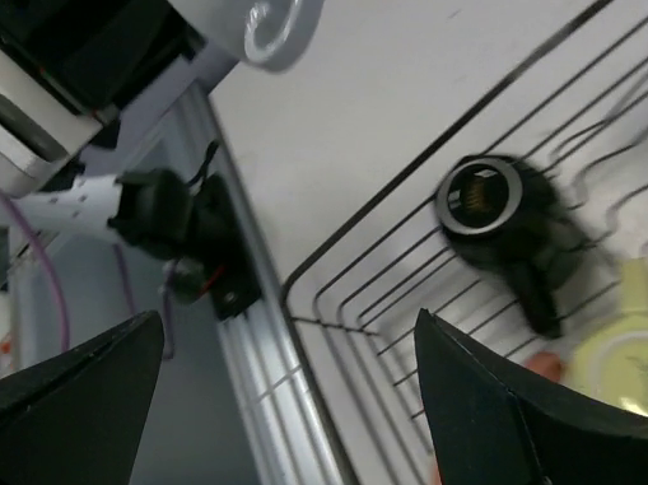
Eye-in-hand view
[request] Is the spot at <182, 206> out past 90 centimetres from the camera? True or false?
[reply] False.
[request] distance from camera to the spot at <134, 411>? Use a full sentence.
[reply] The distance from the camera to the spot at <134, 411> comes out to 12.1 centimetres.
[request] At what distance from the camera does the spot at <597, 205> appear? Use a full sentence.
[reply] The depth at the spot at <597, 205> is 39.0 centimetres.
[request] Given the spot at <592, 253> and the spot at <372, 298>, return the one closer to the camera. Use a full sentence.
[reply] Between the spot at <592, 253> and the spot at <372, 298>, the one more in the foreground is the spot at <592, 253>.
